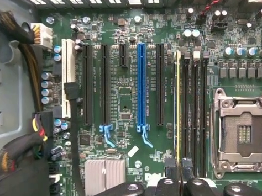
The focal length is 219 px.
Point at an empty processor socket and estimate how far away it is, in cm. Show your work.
Pixel: (245, 133)
Edge pixels: (244, 97), (245, 171)
Apparent span = √((245 - 244)² + (171 - 97)²) = 74 px
True span ≈ 8.4 cm
Distance = focal length · true span / apparent span = 219 · 8.4 / 74 = 24.9 cm
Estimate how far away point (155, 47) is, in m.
0.248
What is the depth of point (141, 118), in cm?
24.3
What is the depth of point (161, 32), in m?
0.248
